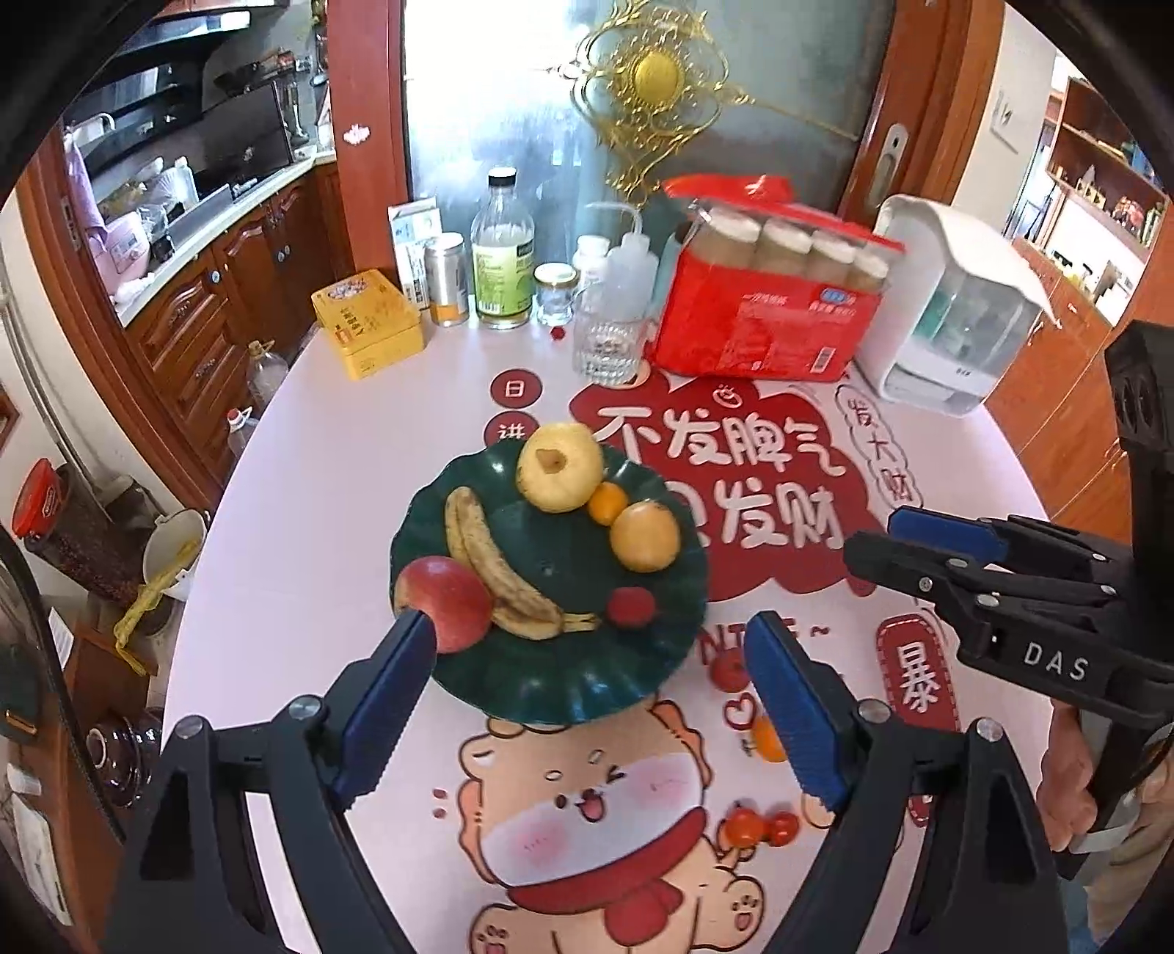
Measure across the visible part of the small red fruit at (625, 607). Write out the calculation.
Real size ≈ 3.5 cm
Opposite edges: (607, 607), (656, 607)
Apparent size = 656 − 607 = 49 px
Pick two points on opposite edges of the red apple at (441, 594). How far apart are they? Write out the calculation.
Real size ≈ 6.5 cm
Opposite edges: (413, 561), (479, 640)
Apparent size = √((479 − 413)² + (640 − 561)²) = 103 px
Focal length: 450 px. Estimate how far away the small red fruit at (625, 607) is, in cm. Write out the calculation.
Depth = focal length × real size ÷ apparent size = 450 × 3.5 ÷ 49 = 32.1 cm
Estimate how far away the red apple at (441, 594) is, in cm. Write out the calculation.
Depth = focal length × real size ÷ apparent size = 450 × 6.5 ÷ 103 = 28.4 cm
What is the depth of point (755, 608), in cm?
34.9
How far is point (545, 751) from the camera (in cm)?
27.4
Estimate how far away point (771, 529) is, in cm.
39.7
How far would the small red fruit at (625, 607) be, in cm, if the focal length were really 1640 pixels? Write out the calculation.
Depth = focal length × real size ÷ apparent size = 1640 × 3.5 ÷ 49 = 117.1 cm
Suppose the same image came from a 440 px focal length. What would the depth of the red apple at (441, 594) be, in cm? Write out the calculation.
Depth = focal length × real size ÷ apparent size = 440 × 6.5 ÷ 103 = 27.8 cm
